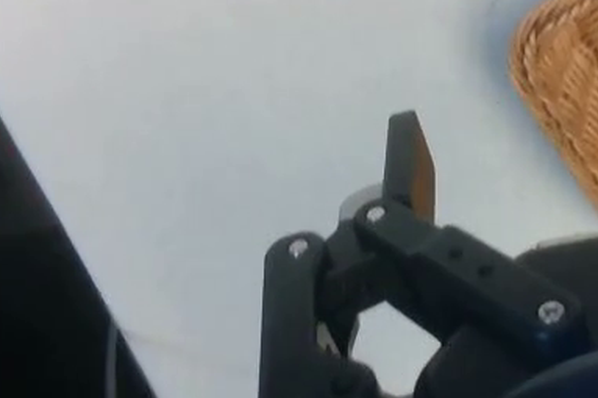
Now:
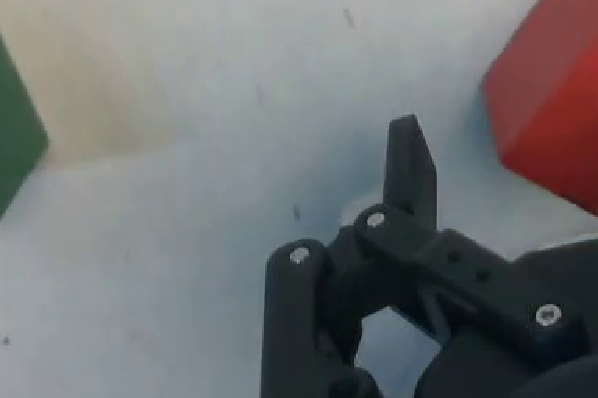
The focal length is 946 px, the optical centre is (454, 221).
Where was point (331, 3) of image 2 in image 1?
out of view
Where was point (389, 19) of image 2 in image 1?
out of view
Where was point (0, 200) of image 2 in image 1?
out of view
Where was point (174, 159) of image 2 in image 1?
out of view
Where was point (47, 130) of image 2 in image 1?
out of view
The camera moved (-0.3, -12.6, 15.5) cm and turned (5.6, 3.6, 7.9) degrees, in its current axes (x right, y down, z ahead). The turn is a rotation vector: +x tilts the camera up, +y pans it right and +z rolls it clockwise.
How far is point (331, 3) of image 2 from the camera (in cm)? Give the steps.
Match in image 1: out of view, so can't triangulate
Depth by eye ~ 27.1 cm
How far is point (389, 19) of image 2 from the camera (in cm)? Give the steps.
Match in image 1: out of view, so can't triangulate
Depth by eye ~ 27.5 cm
